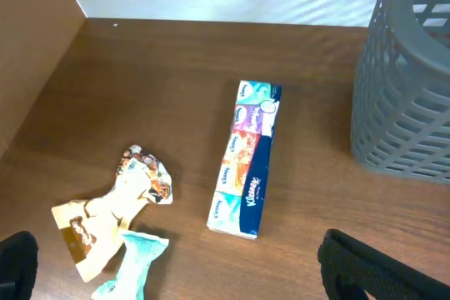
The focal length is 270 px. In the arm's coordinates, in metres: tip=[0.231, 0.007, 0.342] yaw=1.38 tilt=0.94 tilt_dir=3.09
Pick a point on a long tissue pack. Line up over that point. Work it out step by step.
Long tissue pack: pixel (235, 213)
Spot straight below the gripper: (233, 279)
Offset right in the image ≈ 0.011 m
Offset up in the image ≈ 0.086 m
Image right, in the arm's axes = (cos(yaw), sin(yaw)) = (cos(1.38), sin(1.38)) = (0.190, 0.982)
Image up, in the arm's axes = (-sin(yaw), cos(yaw)) = (-0.982, 0.190)
Move = offset right × image right + offset up × image up = 0.011 × (0.190, 0.982) + 0.086 × (-0.982, 0.190) = (-0.082, 0.027) m
New position = tip + move = (0.231, 0.007) + (-0.082, 0.027) = (0.149, 0.034) m
Length of the move = √((-0.082)² + 0.027²) = 0.086 m
Lined up to begin with (within 0.02 m)? 0.086 ≥ 0.02, so no
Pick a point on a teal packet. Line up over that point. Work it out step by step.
Teal packet: pixel (147, 246)
Spot straight below the gripper: (233, 279)
Offset right in the image ≈ -0.132 m
Offset up in the image ≈ 0.048 m
Image right, in the arm's axes = (cos(yaw), sin(yaw)) = (cos(1.38), sin(1.38)) = (0.190, 0.982)
Image up, in the arm's axes = (-sin(yaw), cos(yaw)) = (-0.982, 0.190)
Move = offset right × image right + offset up × image up = -0.132 × (0.190, 0.982) + 0.048 × (-0.982, 0.190) = (-0.072, -0.121) m
New position = tip + move = (0.231, 0.007) + (-0.072, -0.121) = (0.159, -0.114) m
Length of the move = √((-0.072)² + (-0.121)²) = 0.141 m
Lined up to begin with (within 0.02 m)? 0.141 ≥ 0.02, so no
